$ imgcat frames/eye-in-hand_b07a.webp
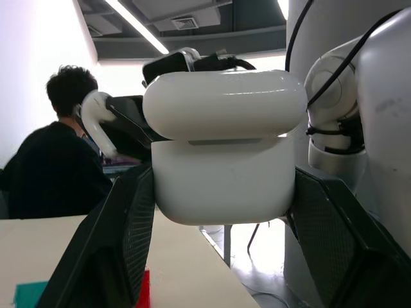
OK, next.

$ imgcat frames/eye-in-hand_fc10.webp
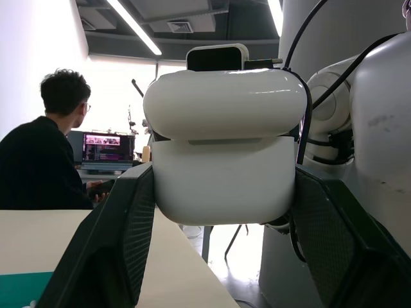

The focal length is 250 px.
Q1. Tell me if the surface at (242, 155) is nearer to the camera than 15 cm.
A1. Yes

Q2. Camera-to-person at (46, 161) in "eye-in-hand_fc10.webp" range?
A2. Roughly 89.5 cm

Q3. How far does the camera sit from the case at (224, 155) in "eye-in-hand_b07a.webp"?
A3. Roughly 8.4 cm

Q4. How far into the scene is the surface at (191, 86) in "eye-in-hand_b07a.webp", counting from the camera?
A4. Roughly 7.2 cm

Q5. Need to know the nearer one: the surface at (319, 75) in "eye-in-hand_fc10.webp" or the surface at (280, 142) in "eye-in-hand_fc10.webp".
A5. The surface at (280, 142) in "eye-in-hand_fc10.webp"

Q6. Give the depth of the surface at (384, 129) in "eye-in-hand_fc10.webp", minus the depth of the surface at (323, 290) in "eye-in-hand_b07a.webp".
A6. 11.8 cm

